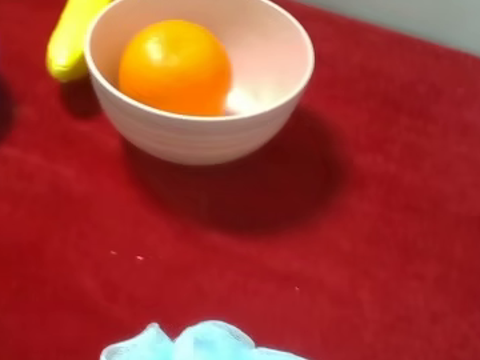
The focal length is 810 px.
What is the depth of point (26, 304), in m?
0.462
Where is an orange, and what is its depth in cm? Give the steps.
Location: (175, 66)
Opposite edges: (122, 55), (230, 77)
Span in pixels = √((230 - 122)² + (77 - 55)²) = 110 px
Real span ≈ 7.3 cm
Depth = focal length × real span / span in pixels = 810 × 7.3 / 110 = 53.8 cm
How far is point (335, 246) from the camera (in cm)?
50.9
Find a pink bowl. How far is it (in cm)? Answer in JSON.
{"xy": [270, 75], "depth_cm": 59.9}
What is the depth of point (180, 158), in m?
0.519
